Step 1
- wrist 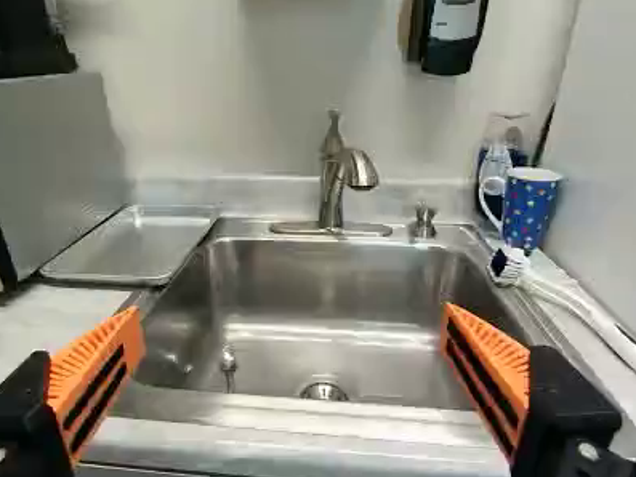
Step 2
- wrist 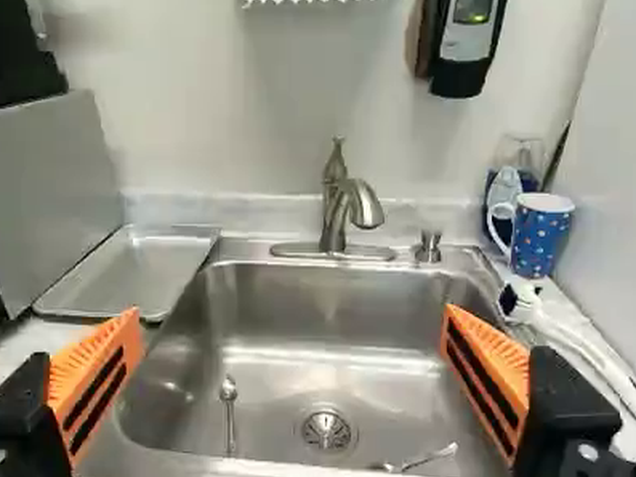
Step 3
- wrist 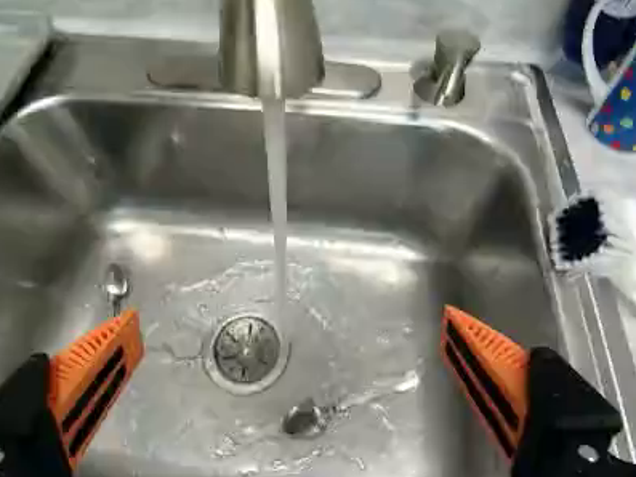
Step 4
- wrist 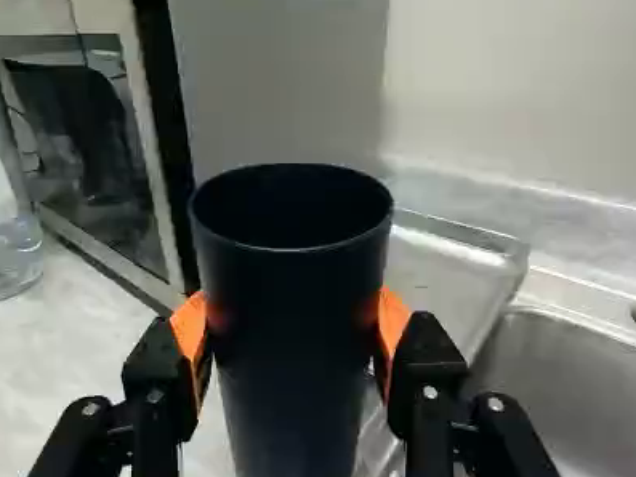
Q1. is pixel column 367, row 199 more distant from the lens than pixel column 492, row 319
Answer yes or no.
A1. No.

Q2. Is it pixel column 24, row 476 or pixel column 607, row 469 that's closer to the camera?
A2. Pixel column 24, row 476.

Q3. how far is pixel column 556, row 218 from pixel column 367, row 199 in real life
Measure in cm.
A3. About 47.3 centimeters.

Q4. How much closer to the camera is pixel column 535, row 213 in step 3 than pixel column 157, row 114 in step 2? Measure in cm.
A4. 42.5 centimeters.

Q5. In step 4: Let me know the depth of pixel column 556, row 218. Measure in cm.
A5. About 53.2 centimeters.

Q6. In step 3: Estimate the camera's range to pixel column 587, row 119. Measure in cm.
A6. About 41.7 centimeters.

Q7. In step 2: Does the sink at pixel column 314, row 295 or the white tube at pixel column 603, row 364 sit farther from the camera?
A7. The sink.

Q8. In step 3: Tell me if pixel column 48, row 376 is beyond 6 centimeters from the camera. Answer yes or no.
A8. Yes.

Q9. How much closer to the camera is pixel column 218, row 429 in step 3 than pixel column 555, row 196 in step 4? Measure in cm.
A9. 7.8 centimeters.

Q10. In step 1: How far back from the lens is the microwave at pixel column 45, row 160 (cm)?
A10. About 59.3 centimeters.

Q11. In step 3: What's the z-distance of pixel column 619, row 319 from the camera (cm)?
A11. About 32.4 centimeters.

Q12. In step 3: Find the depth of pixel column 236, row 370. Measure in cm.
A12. About 48.5 centimeters.

